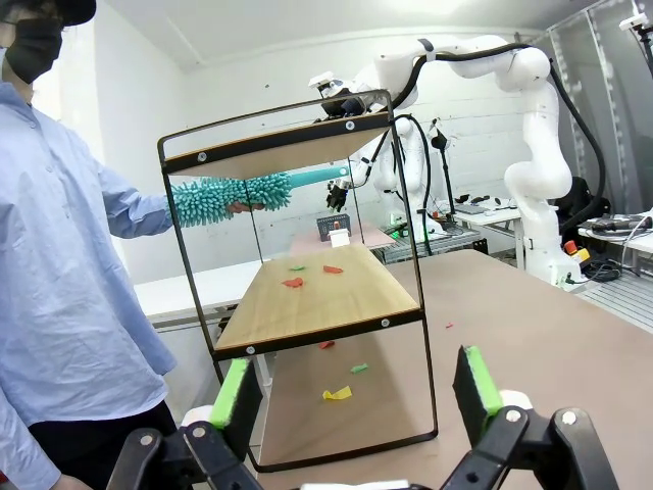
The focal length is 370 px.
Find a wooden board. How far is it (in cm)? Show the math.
Pixel: (328, 142)
Edge pixels: (171, 173), (387, 130)
Apparent span = √((387 − 171)² + (173 − 130)²) = 220 px
Real span ≈ 19.5 cm
Depth = focal length × real span / apparent span = 370 × 19.5 / 220 = 32.8 cm
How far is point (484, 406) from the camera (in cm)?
9.8
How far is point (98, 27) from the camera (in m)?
1.685
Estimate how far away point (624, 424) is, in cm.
27.3
